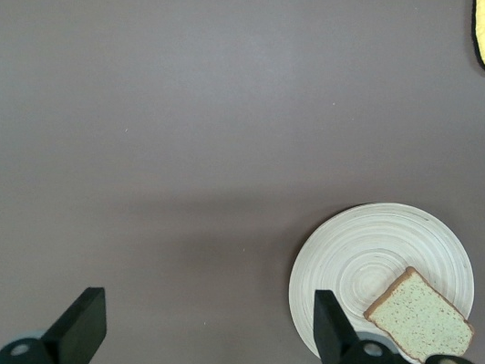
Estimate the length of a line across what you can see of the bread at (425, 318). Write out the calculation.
Physical size ≈ 10.8 cm
Edge pixels: (399, 347), (445, 299)
Apparent size = √((445 − 399)² + (347 − 299)²) = 66 px
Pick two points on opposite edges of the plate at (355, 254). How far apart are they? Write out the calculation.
Physical size ≈ 28.8 cm
Edge pixels: (289, 286), (469, 262)
Apparent size = √((469 − 289)² + (286 − 262)²) = 182 px
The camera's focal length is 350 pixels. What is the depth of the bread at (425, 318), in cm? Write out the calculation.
Distance from the camera = focal length × physical size / apparent size = 350 × 10.8 / 66 = 57.3 cm
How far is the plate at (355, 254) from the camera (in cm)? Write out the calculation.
Distance from the camera = focal length × physical size / apparent size = 350 × 28.8 / 182 = 55.4 cm
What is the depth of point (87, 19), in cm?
55.6
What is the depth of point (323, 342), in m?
0.134
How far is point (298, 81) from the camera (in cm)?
56.2
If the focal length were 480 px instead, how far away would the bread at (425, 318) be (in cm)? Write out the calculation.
Distance from the camera = focal length × physical size / apparent size = 480 × 10.8 / 66 = 78.5 cm
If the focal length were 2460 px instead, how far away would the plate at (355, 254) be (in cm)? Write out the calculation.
Distance from the camera = focal length × physical size / apparent size = 2460 × 28.8 / 182 = 389.3 cm
